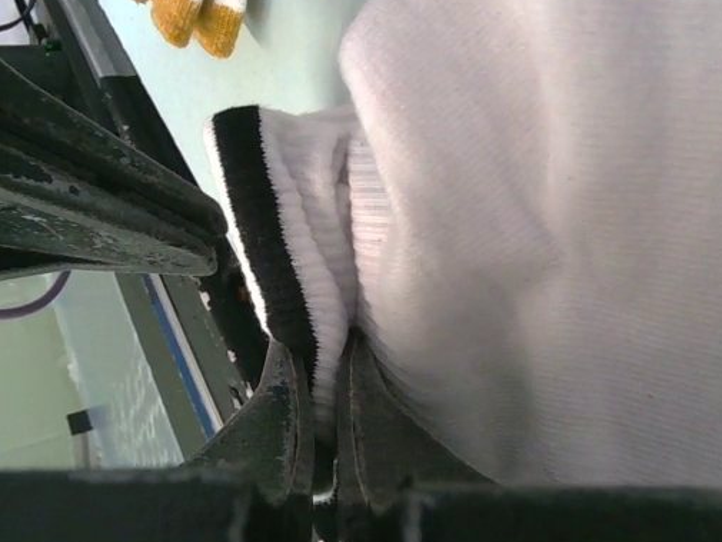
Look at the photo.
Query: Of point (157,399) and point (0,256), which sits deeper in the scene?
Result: point (157,399)
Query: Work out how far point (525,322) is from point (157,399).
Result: 306 mm
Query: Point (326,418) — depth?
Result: 99 mm
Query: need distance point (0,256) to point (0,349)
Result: 1404 mm
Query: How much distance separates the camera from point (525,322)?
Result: 98 mm
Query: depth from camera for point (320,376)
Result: 112 mm
